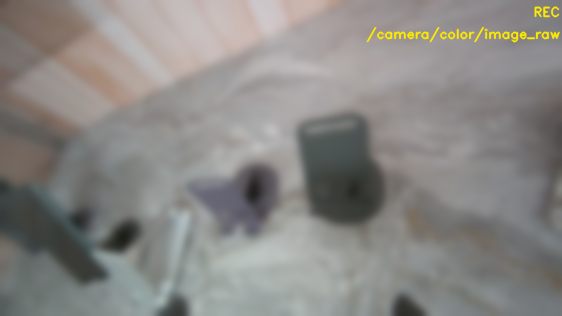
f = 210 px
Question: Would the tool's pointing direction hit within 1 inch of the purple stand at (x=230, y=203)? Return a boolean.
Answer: False

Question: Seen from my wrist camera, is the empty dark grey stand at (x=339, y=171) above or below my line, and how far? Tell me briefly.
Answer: About 0.6 inches up.

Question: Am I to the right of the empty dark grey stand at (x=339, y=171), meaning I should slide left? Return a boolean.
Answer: False

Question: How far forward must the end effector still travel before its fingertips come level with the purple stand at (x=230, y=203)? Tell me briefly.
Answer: Close to 5.6 inches.

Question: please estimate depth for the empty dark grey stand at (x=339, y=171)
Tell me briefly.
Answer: Around 7.2 inches.

